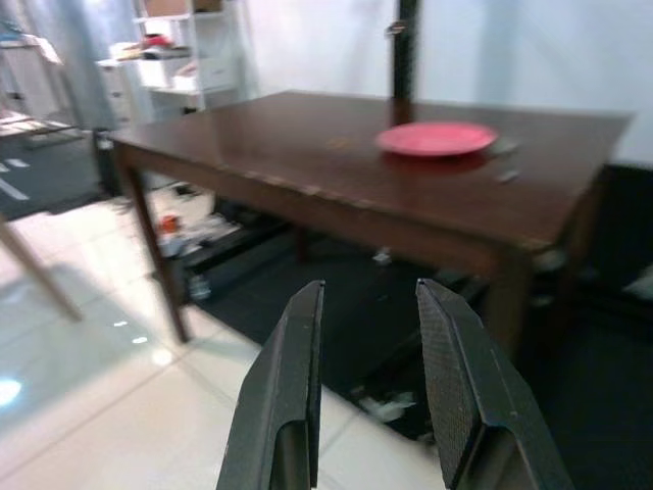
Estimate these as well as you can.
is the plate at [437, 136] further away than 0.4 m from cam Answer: Yes.
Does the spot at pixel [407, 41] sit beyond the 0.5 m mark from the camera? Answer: Yes.
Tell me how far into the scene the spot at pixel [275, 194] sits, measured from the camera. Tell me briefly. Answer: The spot at pixel [275, 194] has a depth from the camera of 0.658 m.
